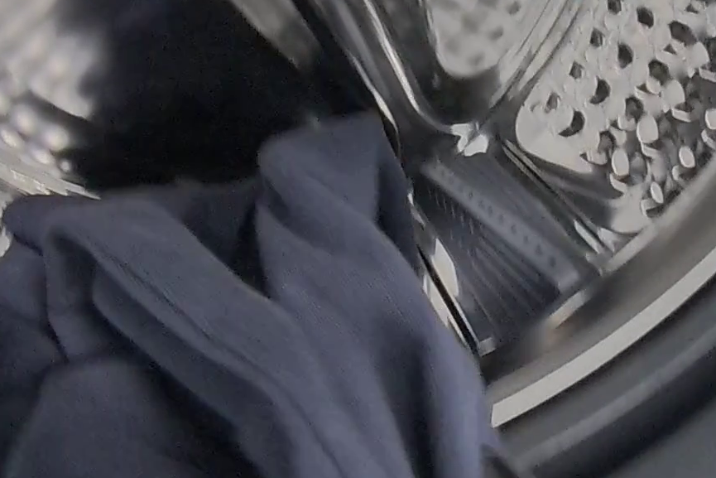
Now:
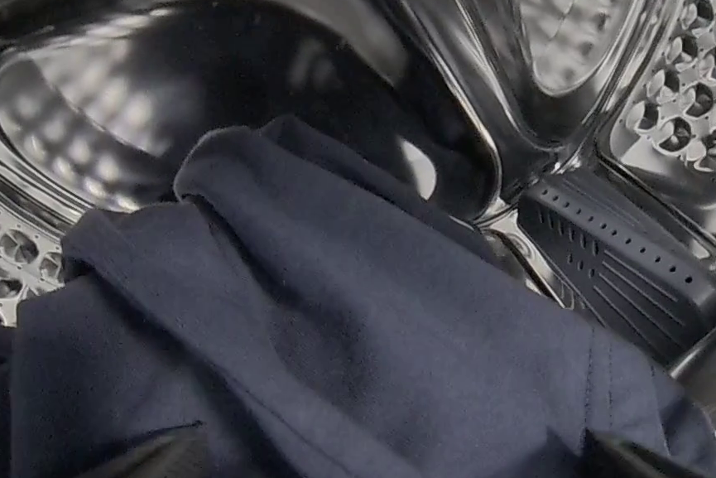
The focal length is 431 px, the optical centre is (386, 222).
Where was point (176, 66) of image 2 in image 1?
[91, 24]
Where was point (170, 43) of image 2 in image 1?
[86, 1]
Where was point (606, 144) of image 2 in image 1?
[508, 130]
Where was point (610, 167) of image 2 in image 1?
[508, 152]
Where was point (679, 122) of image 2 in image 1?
[577, 113]
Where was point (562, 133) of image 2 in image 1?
[464, 116]
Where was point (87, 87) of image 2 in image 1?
[8, 38]
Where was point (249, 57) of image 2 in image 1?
[158, 18]
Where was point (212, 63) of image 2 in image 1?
[123, 22]
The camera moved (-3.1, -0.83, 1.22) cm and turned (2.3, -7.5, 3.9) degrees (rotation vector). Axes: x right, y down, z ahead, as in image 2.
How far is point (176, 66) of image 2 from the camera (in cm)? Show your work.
Same point in image 1: (91, 24)
Lens distortion: too large to triangulate
Depth by eye ≈ 20.6 cm
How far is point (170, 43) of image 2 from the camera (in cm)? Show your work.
Same point in image 1: (86, 1)
Lens distortion: too large to triangulate
Depth by eye ≈ 19.4 cm
